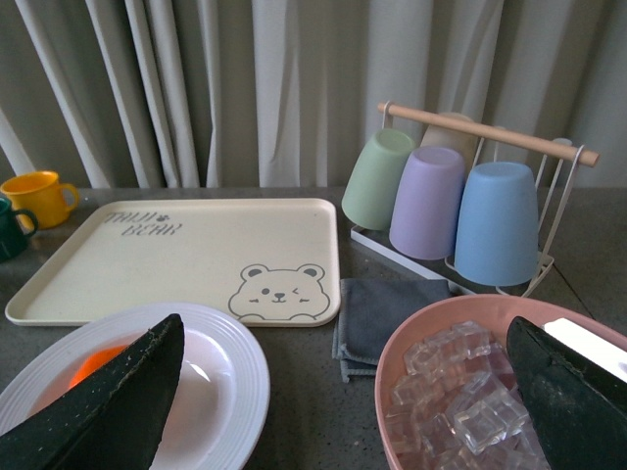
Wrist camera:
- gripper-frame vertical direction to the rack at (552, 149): Down
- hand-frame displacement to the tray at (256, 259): Left by 8.5 centimetres, down by 21.2 centimetres, forward by 35.8 centimetres
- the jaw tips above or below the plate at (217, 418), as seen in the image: Above
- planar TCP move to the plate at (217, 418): Left by 8.8 centimetres, down by 21.9 centimetres
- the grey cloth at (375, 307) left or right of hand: Right
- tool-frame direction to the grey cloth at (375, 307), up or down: Down
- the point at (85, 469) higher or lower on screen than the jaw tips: Lower
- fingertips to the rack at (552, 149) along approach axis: 29.0 centimetres
